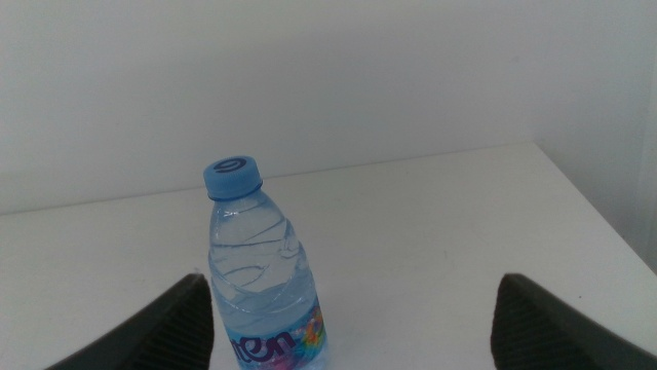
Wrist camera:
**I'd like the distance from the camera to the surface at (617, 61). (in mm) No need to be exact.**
approx. 594 mm

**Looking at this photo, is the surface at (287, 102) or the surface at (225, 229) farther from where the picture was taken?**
the surface at (287, 102)

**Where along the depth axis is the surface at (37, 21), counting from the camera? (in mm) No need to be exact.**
approx. 593 mm

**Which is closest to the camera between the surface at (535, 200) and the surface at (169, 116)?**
the surface at (535, 200)

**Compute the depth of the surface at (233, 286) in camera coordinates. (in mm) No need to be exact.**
approx. 281 mm

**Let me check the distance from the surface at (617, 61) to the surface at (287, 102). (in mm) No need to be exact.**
approx. 427 mm

